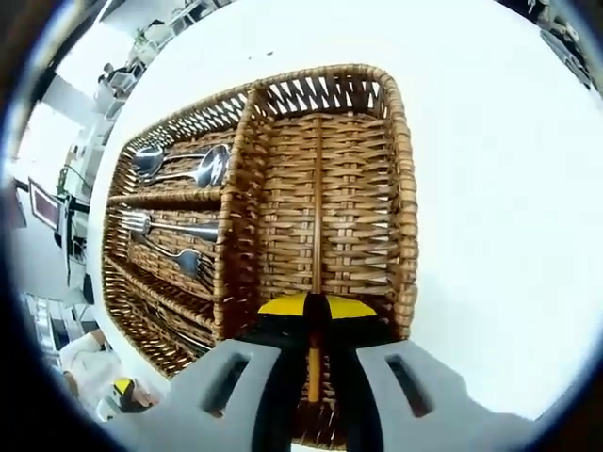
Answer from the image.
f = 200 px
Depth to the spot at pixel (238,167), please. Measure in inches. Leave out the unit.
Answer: 4
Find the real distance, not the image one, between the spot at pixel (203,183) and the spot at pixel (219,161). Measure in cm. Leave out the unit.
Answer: 4
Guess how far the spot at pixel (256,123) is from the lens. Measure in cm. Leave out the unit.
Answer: 12
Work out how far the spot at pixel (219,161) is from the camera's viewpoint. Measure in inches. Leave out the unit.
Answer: 5
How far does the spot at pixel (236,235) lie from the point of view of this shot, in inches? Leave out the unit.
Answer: 4
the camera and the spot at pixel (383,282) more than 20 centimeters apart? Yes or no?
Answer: No
